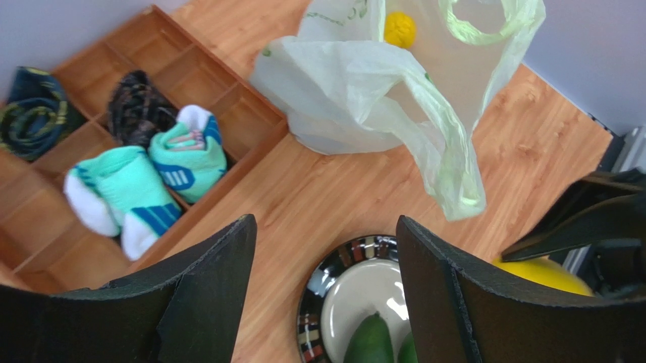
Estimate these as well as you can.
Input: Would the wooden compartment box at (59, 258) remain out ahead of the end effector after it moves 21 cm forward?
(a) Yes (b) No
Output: b
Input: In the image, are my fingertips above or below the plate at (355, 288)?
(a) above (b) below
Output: a
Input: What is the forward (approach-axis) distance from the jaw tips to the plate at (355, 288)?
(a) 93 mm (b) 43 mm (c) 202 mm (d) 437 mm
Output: a
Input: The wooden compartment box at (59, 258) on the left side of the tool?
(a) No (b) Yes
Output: b
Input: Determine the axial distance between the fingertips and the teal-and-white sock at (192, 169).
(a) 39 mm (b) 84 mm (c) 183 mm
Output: c
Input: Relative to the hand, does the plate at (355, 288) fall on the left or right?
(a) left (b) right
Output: b
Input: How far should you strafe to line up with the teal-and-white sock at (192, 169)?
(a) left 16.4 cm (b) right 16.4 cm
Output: a
